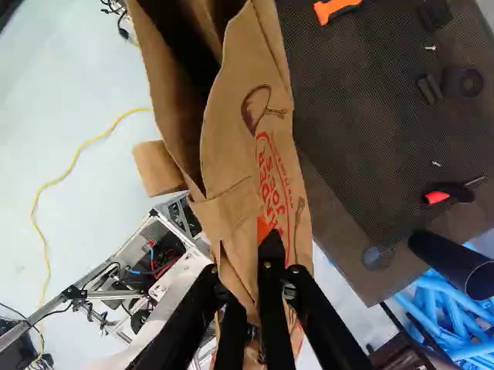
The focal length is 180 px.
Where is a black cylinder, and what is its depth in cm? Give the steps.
Pixel: (446, 258)
Opposite edges: (445, 278), (461, 246)
Size in pixels = √((461 − 445)² + (278 − 246)²) = 36 px
True size ≈ 7.7 cm
Distance from the camera = focal length × true size ÷ size in pixels = 180 × 7.7 ÷ 36 = 38.5 cm
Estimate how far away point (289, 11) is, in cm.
39.0
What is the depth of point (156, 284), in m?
0.63
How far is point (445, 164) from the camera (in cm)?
44.8
